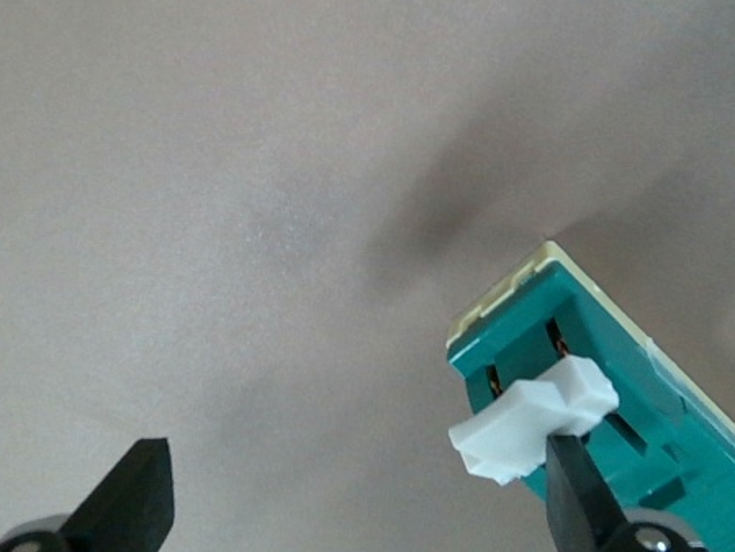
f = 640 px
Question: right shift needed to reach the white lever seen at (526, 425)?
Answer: yep

